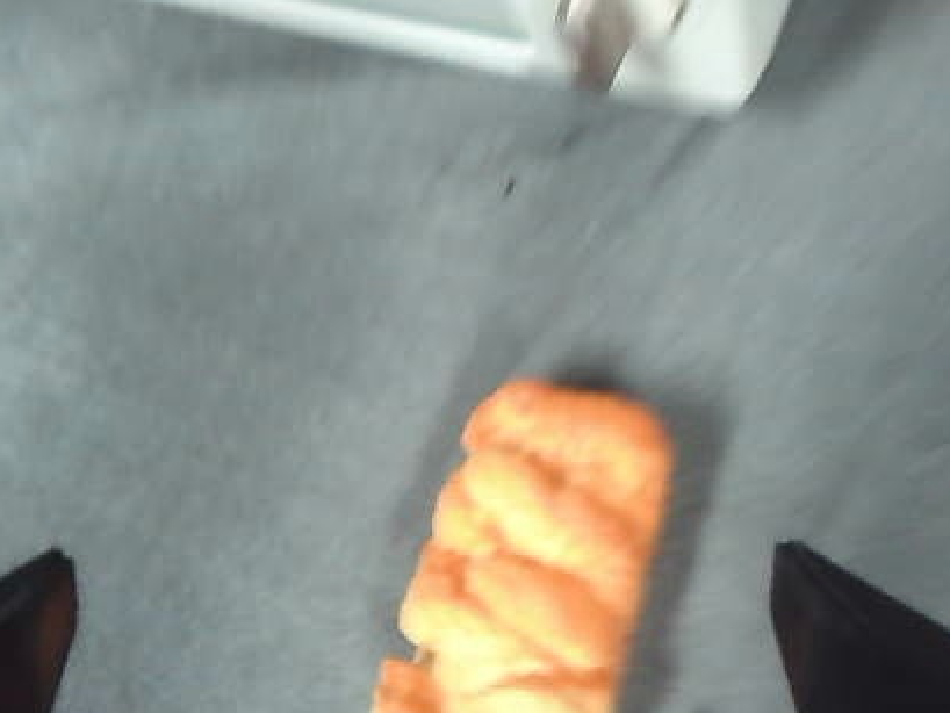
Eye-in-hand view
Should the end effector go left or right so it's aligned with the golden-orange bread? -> right
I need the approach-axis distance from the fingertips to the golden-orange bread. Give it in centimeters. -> 10.6 centimetres
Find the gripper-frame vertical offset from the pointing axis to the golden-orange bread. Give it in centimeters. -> down by 8.2 centimetres
